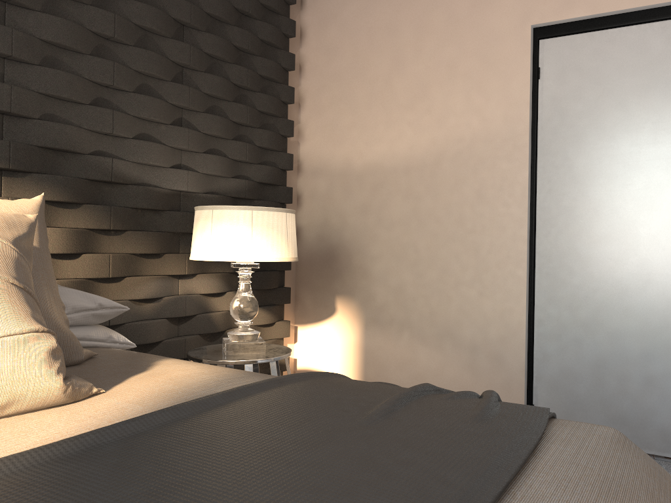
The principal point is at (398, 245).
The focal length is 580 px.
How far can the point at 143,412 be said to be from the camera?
111 centimetres

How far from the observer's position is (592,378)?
2.82 meters

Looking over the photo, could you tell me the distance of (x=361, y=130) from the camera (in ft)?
11.2

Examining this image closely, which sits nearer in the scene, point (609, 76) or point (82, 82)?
point (82, 82)

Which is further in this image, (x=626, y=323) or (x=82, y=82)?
(x=626, y=323)

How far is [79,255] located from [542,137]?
7.19ft

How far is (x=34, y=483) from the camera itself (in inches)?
28.9

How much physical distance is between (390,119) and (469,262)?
3.11ft

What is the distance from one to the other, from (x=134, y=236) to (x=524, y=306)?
73.7 inches

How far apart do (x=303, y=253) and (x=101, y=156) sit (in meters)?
1.46

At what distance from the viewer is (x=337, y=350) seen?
137 inches

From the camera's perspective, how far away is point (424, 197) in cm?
321

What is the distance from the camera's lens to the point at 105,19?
2.35 m

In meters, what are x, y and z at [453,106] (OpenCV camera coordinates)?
(0.30, -0.76, 3.13)

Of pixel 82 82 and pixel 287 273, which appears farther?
pixel 287 273

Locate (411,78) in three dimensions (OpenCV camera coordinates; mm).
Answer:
(74, -947, 3257)

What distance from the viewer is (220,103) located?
296 cm

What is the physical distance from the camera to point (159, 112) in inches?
102

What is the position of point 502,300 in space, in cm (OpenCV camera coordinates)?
(54, 28, 299)

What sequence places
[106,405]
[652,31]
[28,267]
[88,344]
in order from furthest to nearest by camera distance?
[652,31], [88,344], [28,267], [106,405]

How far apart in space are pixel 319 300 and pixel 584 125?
5.98ft

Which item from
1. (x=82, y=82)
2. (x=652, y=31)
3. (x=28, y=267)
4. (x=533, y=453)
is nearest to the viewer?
(x=533, y=453)

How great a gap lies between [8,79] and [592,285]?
2.59 meters
